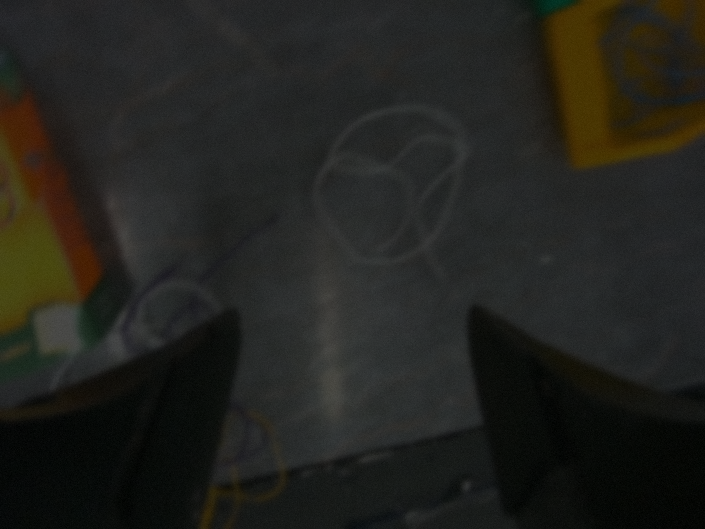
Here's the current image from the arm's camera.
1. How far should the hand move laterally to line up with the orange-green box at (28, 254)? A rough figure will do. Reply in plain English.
Something like 151 mm left.
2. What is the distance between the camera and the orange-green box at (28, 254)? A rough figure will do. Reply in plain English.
Roughly 198 mm from the viewpoint.
